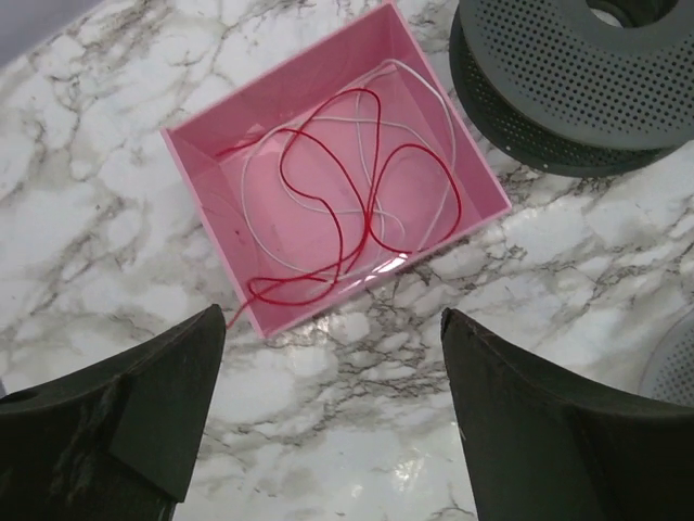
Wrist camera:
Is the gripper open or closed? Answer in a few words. It is open.
which is deeper the spot at x=233, y=186 or the pink box @ x=202, y=179 the spot at x=233, y=186
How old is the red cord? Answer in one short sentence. I can't tell the red cord's age from a photo.
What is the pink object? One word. Box
Give me the depth of the spot at x=613, y=347. I need it in centimetres. Roughly is fine. ~30 centimeters
Report the depth value at the spot at x=451, y=199. I need it in centimetres. Roughly is fine. ~31 centimeters
